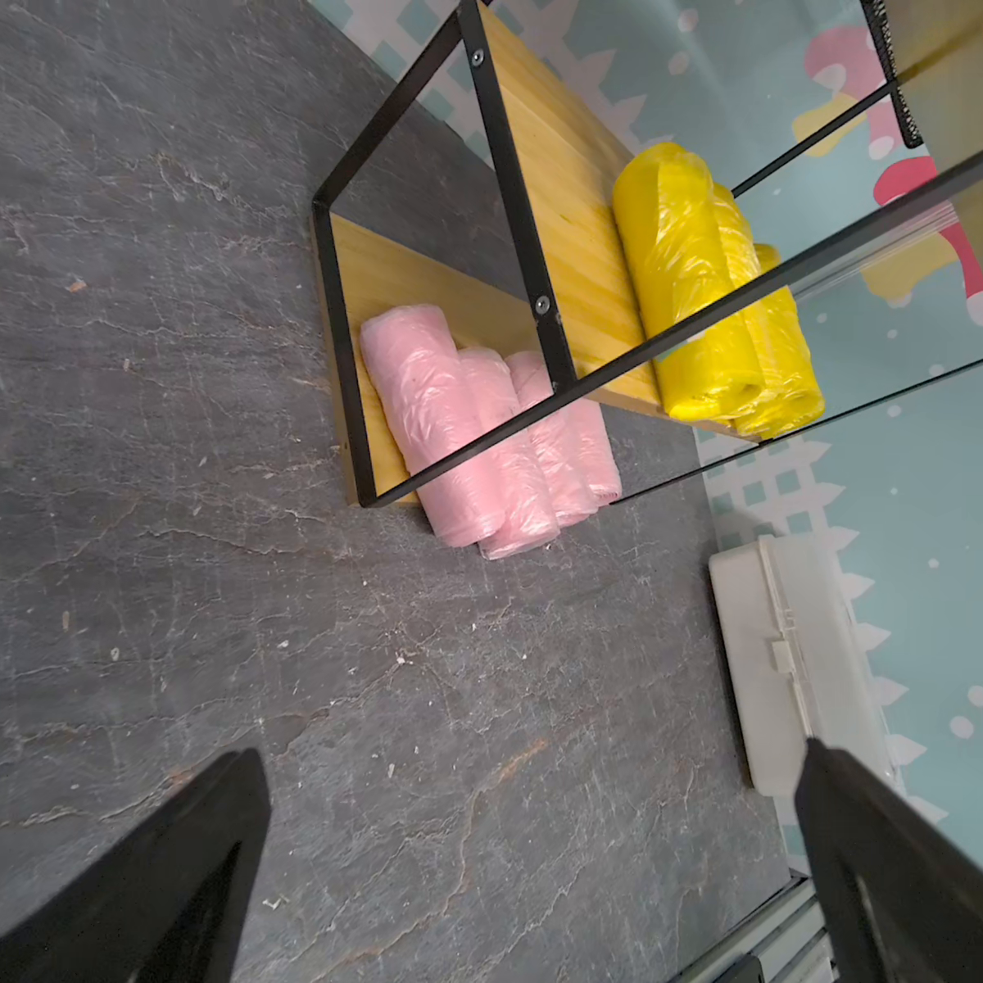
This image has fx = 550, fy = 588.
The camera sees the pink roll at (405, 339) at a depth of 339 millimeters.
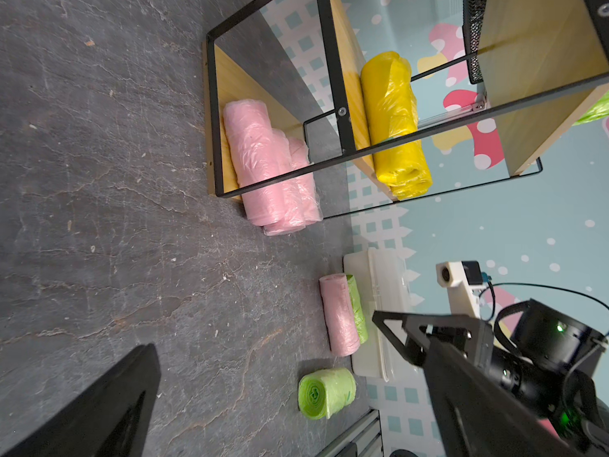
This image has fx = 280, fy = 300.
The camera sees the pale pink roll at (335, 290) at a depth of 521 millimeters.
